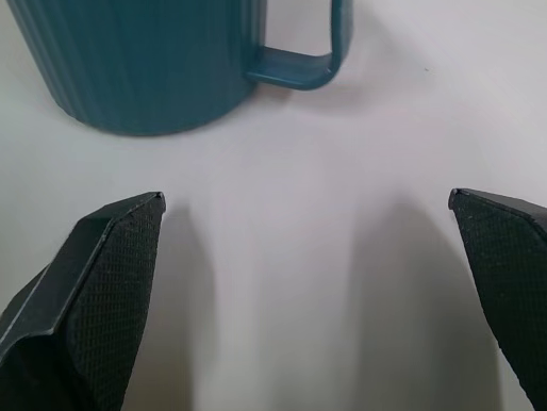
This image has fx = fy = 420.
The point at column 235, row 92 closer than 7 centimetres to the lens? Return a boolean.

False

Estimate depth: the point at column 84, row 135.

Maybe 12.8 centimetres.

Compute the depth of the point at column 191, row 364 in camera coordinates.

The depth is 9.1 centimetres.

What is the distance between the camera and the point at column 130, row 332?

It's roughly 7.5 centimetres from the lens.

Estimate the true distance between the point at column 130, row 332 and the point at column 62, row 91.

8.2 centimetres

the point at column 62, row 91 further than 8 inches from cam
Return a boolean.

False

